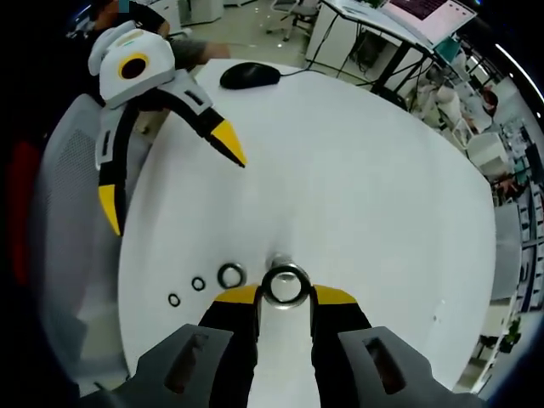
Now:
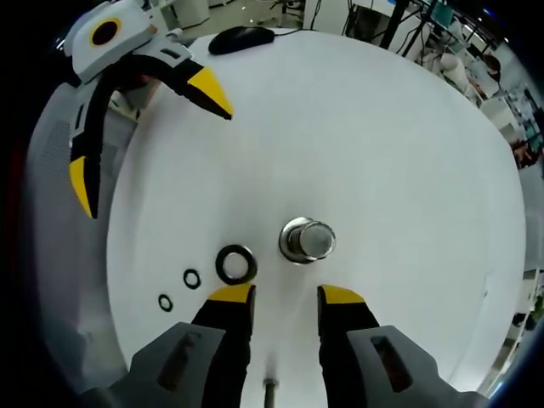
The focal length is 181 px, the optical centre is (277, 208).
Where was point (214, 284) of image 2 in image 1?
[215, 289]
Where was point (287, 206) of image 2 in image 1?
[272, 240]
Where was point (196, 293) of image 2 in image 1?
[202, 294]
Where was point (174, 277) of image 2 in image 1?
[182, 281]
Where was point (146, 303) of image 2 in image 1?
[155, 300]
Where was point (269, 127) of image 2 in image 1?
[265, 175]
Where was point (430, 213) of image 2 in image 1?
[383, 252]
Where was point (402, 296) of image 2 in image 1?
hidden
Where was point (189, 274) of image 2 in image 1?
[196, 281]
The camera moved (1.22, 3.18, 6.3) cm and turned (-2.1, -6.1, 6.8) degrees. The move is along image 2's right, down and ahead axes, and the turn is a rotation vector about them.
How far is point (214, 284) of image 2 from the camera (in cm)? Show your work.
In image 1: (215, 289)
Lens distortion: too large to triangulate
Depth by eye ≈ 14.3 cm
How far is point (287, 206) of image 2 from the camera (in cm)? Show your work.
In image 1: (272, 240)
Lens distortion: small
Corrected for the turn = (272, 240) rotated by (2.1, 6.1, -6.8) degrees = (295, 233)
Parallax in y = 233 - 206 = 27 px
Pixels from centre = 233 - 208 = 25 px
Depth = (focal length · move down - pixels from centre · move ahead) / parallax = (181 · 3.18 - 25 · 6.3) / 27 = (575.58 - 157.5) / 27 = 418.08 / 27 = 15.5 cm
